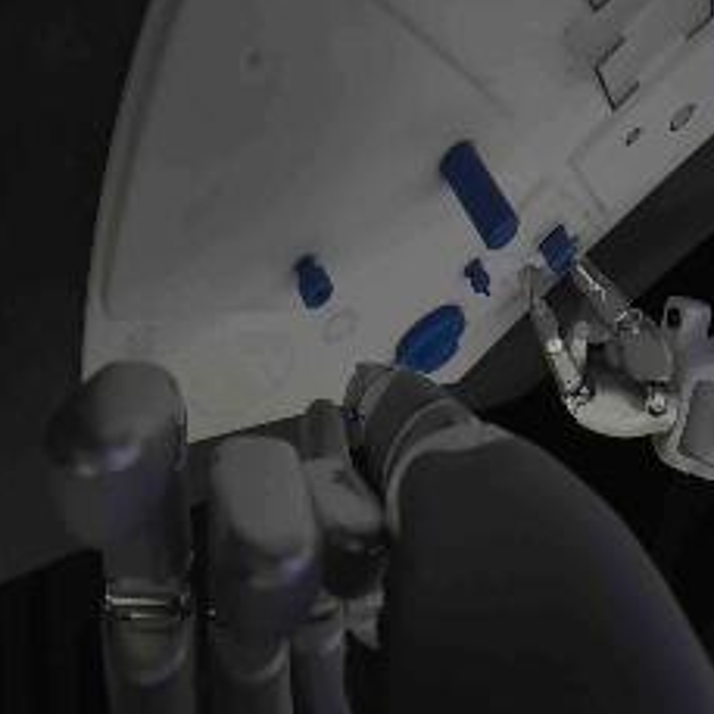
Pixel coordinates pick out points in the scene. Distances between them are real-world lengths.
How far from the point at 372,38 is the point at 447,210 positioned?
3.59 inches

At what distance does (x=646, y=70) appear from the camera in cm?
15.7

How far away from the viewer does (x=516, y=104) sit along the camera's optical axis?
0.566ft

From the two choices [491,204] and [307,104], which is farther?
[491,204]

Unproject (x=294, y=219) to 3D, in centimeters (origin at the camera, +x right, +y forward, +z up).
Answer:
(-2.2, 14.9, 4.0)

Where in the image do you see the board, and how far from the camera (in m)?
(288, 63), 0.107 m

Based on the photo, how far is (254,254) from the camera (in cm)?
15.0

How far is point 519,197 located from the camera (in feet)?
0.754

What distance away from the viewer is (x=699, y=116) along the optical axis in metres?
0.229

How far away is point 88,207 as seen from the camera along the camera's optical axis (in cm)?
12.0

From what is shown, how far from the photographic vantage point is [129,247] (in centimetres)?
11.9

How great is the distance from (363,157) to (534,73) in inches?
3.44

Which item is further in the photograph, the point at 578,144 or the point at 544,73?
the point at 578,144

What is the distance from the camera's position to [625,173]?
25.6cm

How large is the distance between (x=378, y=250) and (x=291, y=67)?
3.65 inches

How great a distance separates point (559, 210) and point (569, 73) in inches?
4.01

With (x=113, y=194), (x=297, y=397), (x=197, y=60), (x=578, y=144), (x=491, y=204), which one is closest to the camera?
(x=197, y=60)

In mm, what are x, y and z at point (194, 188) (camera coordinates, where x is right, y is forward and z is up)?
(-48, 119, 41)
